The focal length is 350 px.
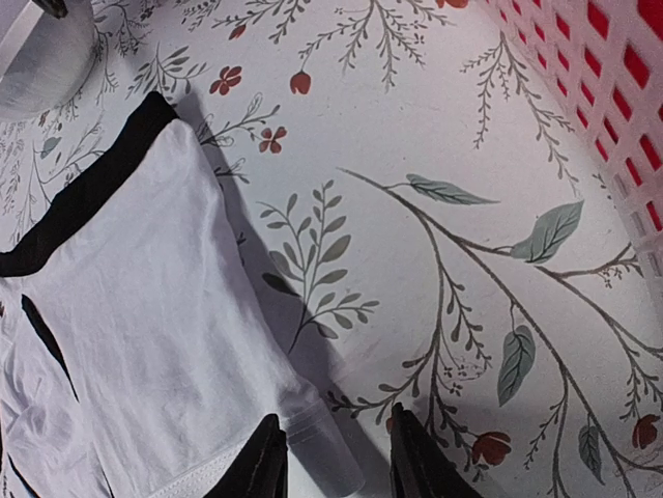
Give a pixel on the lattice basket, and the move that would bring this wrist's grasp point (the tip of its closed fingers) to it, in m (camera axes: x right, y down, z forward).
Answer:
(611, 125), offset (0.059, -0.079, -0.036)

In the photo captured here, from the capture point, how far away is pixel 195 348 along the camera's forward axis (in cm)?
11.7

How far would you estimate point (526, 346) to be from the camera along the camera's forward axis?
8.8cm

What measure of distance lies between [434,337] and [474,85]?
85 mm

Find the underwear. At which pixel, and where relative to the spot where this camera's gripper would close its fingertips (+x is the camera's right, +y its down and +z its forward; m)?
[136, 312], offset (-0.086, -0.024, 0.040)

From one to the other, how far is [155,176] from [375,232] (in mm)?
101

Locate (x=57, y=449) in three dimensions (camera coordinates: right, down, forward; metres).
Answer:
(-0.158, 0.116, 0.136)

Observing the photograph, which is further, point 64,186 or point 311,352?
point 64,186

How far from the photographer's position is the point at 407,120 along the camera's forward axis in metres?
0.112

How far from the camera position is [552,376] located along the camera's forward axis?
0.084m

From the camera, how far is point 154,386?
0.117m

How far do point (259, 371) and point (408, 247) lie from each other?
60 millimetres

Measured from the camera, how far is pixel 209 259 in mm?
122

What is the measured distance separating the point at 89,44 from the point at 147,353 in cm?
21.3

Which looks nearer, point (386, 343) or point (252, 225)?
point (386, 343)

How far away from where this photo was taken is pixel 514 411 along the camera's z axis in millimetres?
86

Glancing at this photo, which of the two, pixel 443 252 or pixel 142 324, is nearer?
pixel 443 252

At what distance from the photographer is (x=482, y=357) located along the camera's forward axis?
9.2 cm

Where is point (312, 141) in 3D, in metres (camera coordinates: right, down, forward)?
(-0.007, -0.037, 0.122)
